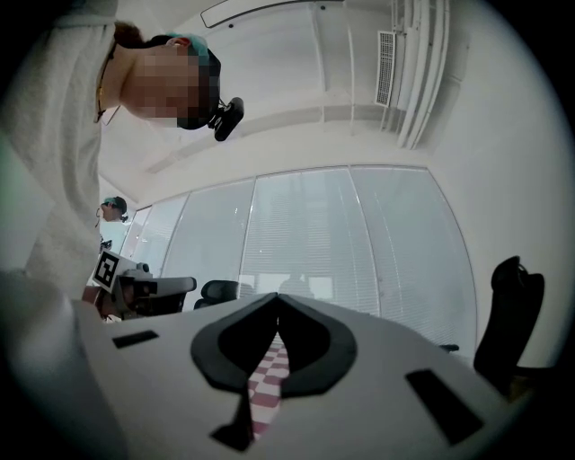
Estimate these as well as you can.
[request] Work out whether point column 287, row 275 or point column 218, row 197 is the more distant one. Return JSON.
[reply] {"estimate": "point column 218, row 197"}
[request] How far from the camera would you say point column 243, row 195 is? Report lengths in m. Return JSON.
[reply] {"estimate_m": 1.47}
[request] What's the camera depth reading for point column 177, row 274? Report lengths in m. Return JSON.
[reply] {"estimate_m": 1.20}
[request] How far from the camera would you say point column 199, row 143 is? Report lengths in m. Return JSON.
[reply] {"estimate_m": 2.06}
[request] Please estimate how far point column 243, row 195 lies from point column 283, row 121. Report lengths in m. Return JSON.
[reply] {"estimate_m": 1.52}
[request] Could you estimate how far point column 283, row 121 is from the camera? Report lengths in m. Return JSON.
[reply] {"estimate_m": 1.90}
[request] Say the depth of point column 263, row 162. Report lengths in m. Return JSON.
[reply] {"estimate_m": 1.66}
